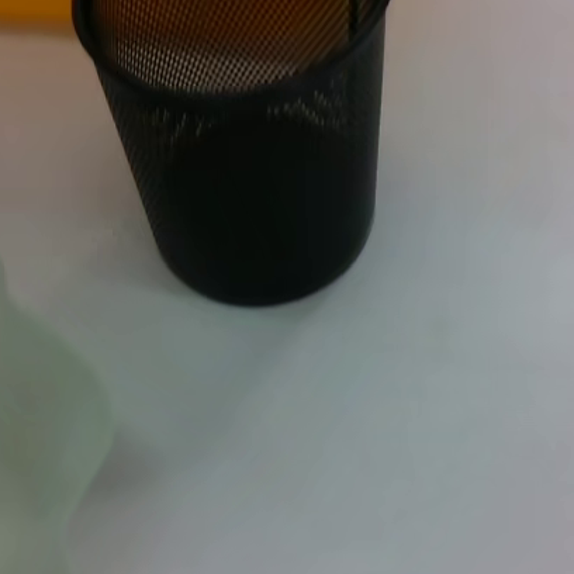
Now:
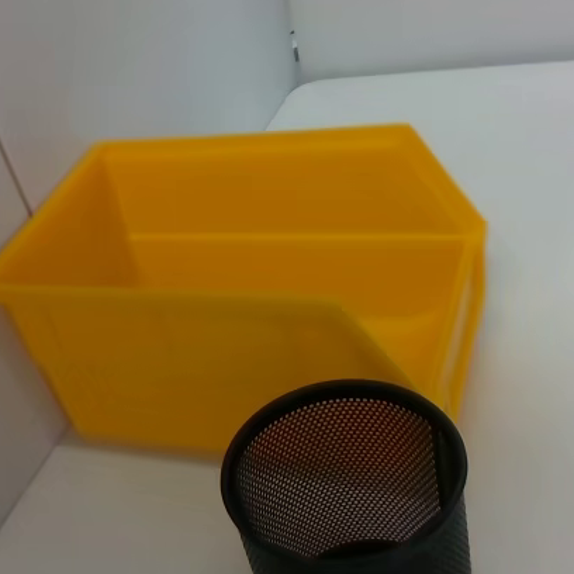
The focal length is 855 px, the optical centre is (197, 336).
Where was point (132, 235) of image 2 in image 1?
out of view
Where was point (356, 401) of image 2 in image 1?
out of view
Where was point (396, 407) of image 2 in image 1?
out of view
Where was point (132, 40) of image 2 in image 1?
out of view
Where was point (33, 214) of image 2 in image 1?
out of view
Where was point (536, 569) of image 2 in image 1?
[442, 135]
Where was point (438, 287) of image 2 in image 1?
out of view
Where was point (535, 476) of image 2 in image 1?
[449, 33]
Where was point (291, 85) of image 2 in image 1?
out of view
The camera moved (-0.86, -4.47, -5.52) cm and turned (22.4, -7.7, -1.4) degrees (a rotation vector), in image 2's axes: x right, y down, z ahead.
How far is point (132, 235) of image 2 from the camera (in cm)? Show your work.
Match in image 1: out of view, so can't triangulate
Estimated depth ≈ 52.4 cm
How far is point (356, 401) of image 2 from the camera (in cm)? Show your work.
Match in image 1: out of view, so can't triangulate
Estimated depth ≈ 32.4 cm
